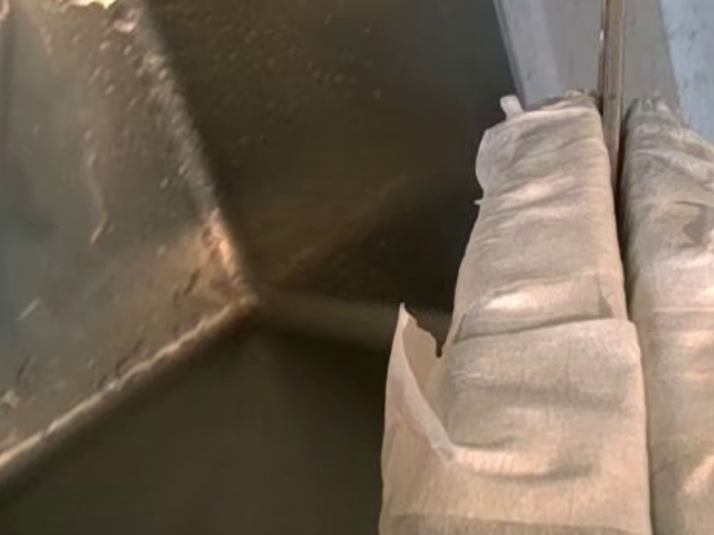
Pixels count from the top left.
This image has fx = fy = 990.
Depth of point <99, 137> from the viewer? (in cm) It's 49.8 cm away.
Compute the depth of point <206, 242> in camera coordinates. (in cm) Its depth is about 54.3 cm.
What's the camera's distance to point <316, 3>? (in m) 0.419 m from the camera.
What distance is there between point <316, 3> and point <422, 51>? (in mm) Straight line: 56 mm.
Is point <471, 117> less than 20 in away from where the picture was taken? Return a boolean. True
